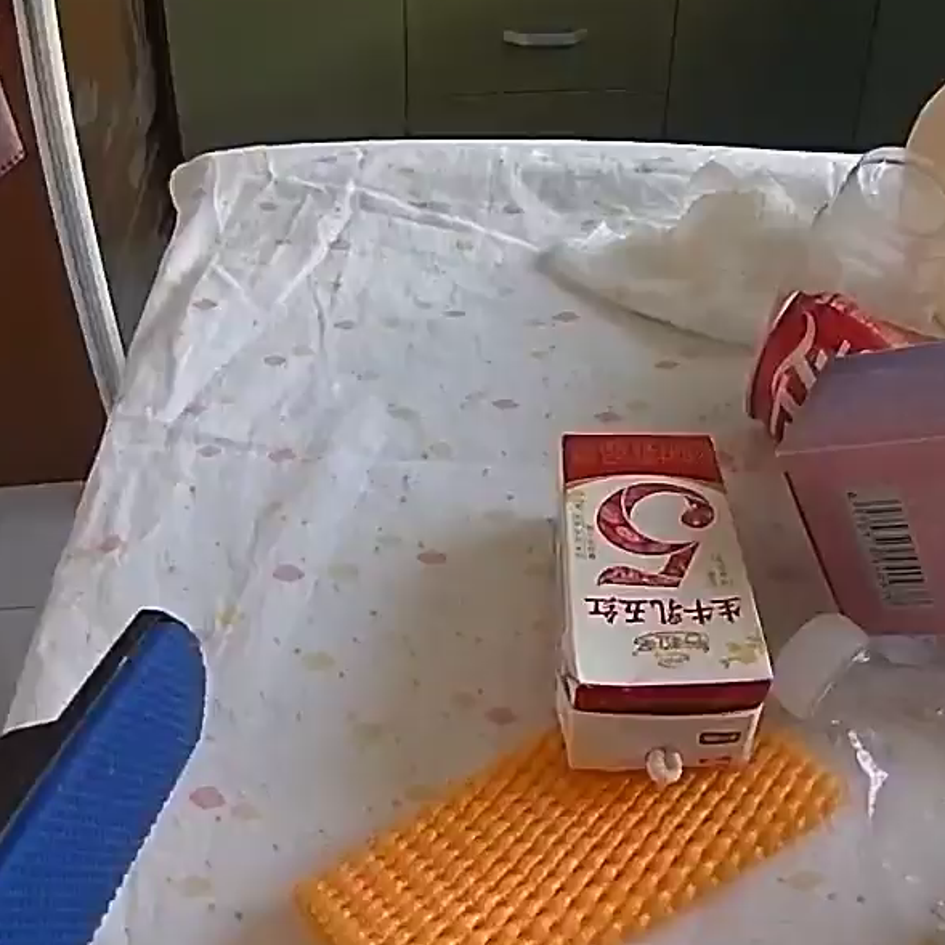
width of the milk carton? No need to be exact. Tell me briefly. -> The breadth of the milk carton is about 5cm.
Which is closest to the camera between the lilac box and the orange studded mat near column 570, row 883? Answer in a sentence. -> Between the lilac box and the orange studded mat, the one more in the foreground is the orange studded mat.
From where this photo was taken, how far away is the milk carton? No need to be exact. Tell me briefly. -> From the lens, the milk carton is about 26cm away.
